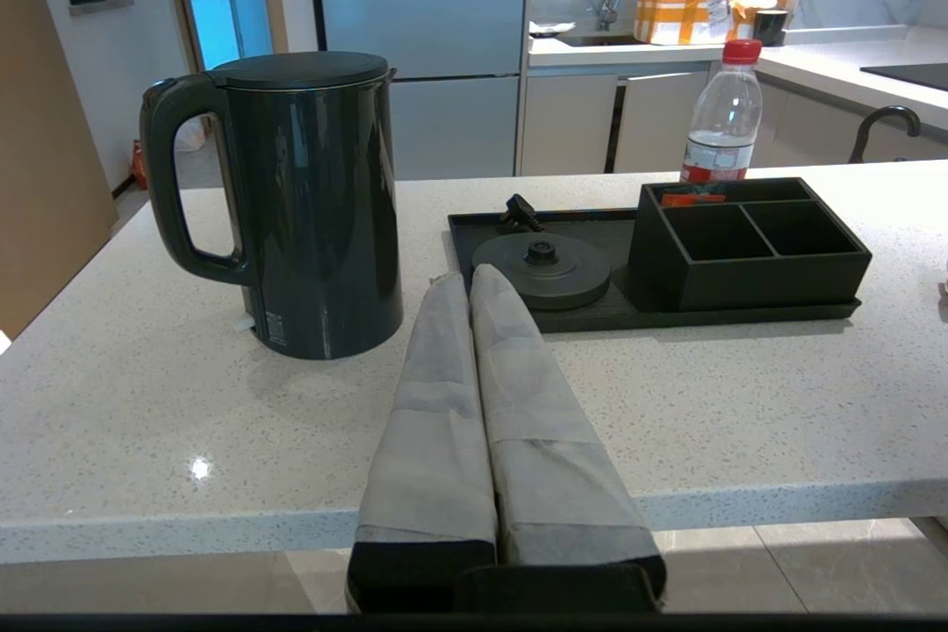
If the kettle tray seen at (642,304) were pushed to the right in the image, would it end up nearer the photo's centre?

no

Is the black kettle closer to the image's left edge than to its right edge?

yes

